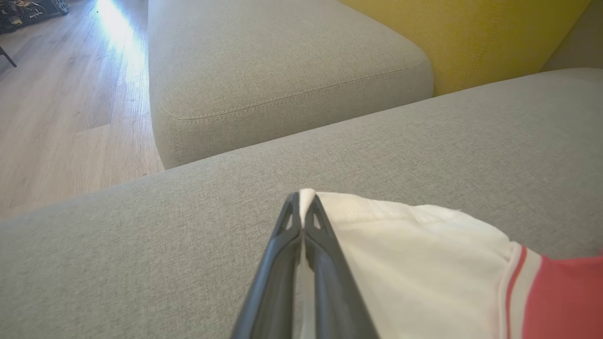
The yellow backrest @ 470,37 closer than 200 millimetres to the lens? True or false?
false
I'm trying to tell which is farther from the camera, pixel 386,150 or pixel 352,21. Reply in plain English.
That would be pixel 352,21.
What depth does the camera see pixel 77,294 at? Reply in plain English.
Its depth is about 146 millimetres.
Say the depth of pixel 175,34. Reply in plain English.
It's roughly 485 millimetres from the lens.
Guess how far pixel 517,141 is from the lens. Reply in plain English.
Roughly 227 millimetres from the viewpoint.
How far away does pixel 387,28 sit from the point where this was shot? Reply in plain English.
It's roughly 533 millimetres from the lens.
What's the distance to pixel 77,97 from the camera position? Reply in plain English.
Somewhere near 1001 millimetres.
